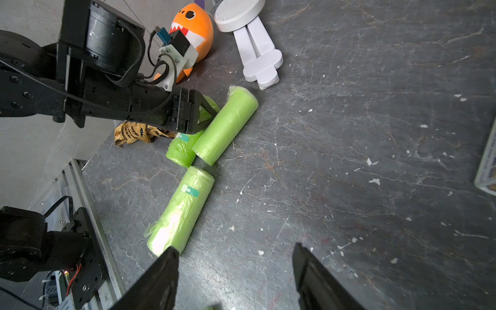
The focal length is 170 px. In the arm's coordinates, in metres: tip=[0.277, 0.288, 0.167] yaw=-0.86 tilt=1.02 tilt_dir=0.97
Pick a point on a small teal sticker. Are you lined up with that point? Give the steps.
Small teal sticker: pixel (186, 190)
Where the gripper would land if lowered straight down: (285, 257)
Error right in the picture: about -0.132 m
Error up in the picture: about 0.083 m
Picture right, in the arm's axes = (cos(yaw), sin(yaw)) = (cos(-0.86), sin(-0.86)) = (0.652, -0.758)
Picture up, in the arm's axes = (-sin(yaw), cos(yaw)) = (0.758, 0.652)
Move = error right * picture right + error up * picture up = -0.132 * (0.652, -0.758) + 0.083 * (0.758, 0.652) = (-0.023, 0.154) m
Goal = tip + move = (0.277, 0.288) + (-0.023, 0.154) = (0.254, 0.442) m
Distance to move = sqrt((-0.023)^2 + 0.154^2) = 0.156 m
Lined up (within 0.02 m)? 0.156 >= 0.02, so no
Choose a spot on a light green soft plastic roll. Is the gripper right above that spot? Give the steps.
Light green soft plastic roll: pixel (169, 231)
Where the gripper would land if lowered straight down: (285, 257)
Error right in the picture: about -0.158 m
Error up in the picture: about 0.028 m
Picture right, in the arm's axes = (cos(yaw), sin(yaw)) = (cos(-0.86), sin(-0.86)) = (0.652, -0.758)
Picture up, in the arm's axes = (-sin(yaw), cos(yaw)) = (0.758, 0.652)
Move = error right * picture right + error up * picture up = -0.158 * (0.652, -0.758) + 0.028 * (0.758, 0.652) = (-0.082, 0.138) m
Goal = tip + move = (0.277, 0.288) + (-0.082, 0.138) = (0.195, 0.426) m
Distance to move = sqrt((-0.082)^2 + 0.138^2) = 0.161 m
Lined up (within 0.02 m)? 0.161 >= 0.02, so no
